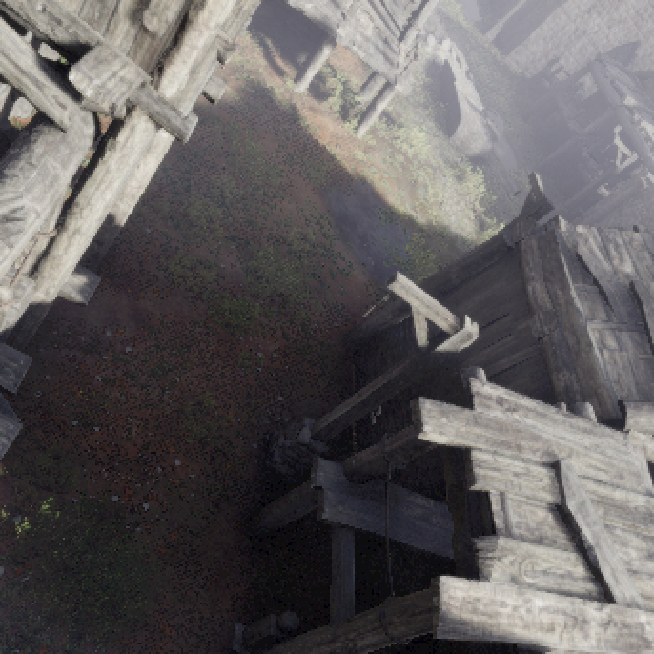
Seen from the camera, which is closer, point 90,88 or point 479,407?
point 90,88

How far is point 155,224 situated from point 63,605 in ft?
24.0

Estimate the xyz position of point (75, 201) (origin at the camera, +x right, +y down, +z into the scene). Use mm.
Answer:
(-2822, -1410, 7550)

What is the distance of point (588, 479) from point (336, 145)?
47.4 ft

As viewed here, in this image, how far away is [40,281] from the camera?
827 cm

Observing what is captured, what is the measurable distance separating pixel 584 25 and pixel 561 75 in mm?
3086

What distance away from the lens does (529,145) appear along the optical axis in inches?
1297

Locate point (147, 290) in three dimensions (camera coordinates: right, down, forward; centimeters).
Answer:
(-320, -62, 1180)

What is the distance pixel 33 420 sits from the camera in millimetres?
9189

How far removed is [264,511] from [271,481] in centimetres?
118

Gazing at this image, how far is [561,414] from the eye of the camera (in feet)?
24.3

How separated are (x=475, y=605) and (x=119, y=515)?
5.88 m

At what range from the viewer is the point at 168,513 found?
953cm

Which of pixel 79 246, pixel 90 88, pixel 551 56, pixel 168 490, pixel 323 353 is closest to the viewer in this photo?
pixel 90 88

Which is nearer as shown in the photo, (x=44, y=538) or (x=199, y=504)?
(x=44, y=538)

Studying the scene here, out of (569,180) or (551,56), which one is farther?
(551,56)

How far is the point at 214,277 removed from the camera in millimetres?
12755

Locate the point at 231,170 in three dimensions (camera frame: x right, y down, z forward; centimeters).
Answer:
(-211, -360, 1496)

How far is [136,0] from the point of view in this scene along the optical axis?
6.17 m

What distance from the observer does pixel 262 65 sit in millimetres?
19481

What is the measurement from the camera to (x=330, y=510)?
8.04 meters

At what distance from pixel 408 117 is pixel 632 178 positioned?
9.92m

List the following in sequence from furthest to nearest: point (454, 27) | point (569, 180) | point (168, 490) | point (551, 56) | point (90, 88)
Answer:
point (551, 56)
point (454, 27)
point (569, 180)
point (168, 490)
point (90, 88)
